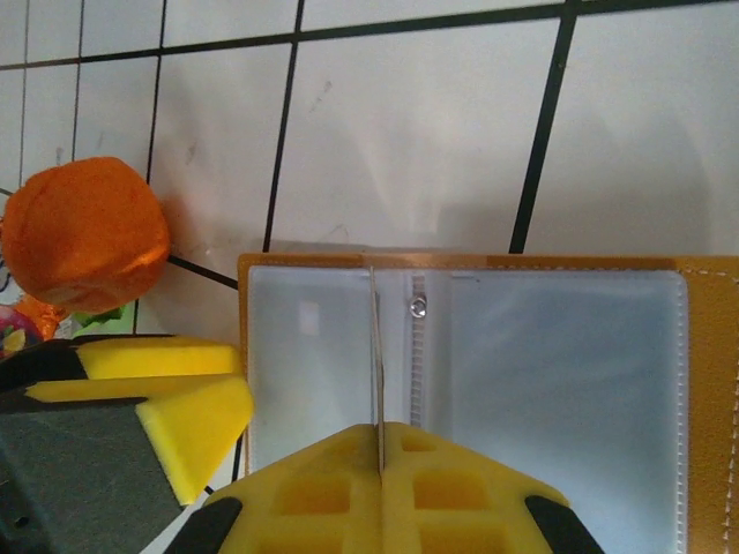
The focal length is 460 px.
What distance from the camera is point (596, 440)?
4.09 inches

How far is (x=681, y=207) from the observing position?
0.100m

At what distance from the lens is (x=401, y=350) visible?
13.5cm

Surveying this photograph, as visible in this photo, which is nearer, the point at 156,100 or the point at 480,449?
the point at 480,449

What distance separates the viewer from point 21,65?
34.9 cm

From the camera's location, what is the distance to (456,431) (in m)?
0.126

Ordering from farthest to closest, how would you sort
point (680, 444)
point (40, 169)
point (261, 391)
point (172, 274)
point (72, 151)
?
1. point (40, 169)
2. point (72, 151)
3. point (172, 274)
4. point (261, 391)
5. point (680, 444)

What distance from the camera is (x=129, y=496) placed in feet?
0.412

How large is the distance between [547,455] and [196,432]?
0.099 meters

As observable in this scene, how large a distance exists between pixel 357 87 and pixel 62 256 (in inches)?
5.17

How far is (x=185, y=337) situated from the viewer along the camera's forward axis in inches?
7.89

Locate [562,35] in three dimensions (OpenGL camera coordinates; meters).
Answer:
(0.049, 0.062, -0.114)

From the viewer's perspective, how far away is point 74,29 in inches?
11.39

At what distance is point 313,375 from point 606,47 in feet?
0.408

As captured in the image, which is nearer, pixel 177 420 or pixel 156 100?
pixel 177 420

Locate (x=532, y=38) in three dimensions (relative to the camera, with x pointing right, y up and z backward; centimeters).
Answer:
(4.3, 6.4, -11.8)

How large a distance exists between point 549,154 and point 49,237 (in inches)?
7.14
